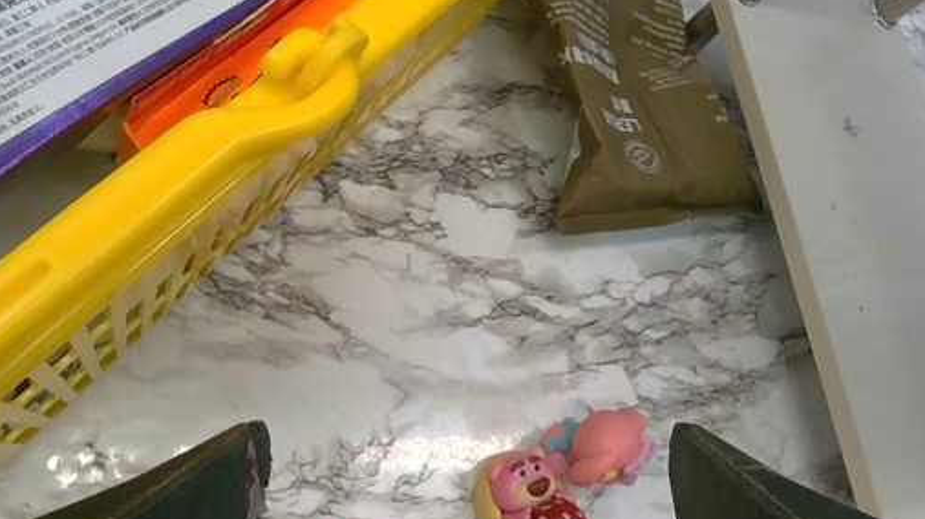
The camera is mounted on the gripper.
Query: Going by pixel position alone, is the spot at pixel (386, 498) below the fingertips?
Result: yes
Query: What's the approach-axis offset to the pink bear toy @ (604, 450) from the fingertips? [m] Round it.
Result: 0.13
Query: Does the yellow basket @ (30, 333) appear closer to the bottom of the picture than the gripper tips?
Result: no
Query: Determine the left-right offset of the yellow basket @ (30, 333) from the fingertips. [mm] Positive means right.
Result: -77
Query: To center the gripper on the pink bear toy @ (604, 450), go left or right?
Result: right
